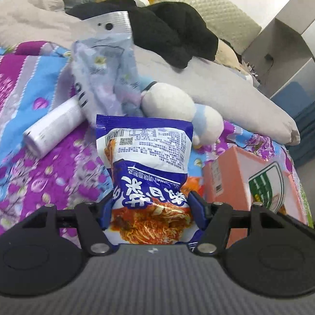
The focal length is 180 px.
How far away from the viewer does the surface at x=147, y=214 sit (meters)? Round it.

Its depth is about 0.12 m.

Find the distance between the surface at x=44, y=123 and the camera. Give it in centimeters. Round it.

The camera is 26 cm from the surface at x=44, y=123.

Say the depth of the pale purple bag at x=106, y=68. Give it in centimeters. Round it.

It's about 34 cm away.

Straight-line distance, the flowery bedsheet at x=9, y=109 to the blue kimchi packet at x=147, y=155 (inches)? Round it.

They're about 13 in apart.

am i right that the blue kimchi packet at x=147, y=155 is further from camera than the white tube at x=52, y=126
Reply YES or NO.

NO

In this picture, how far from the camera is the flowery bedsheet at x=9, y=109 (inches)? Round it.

The camera is 11 in from the flowery bedsheet at x=9, y=109.

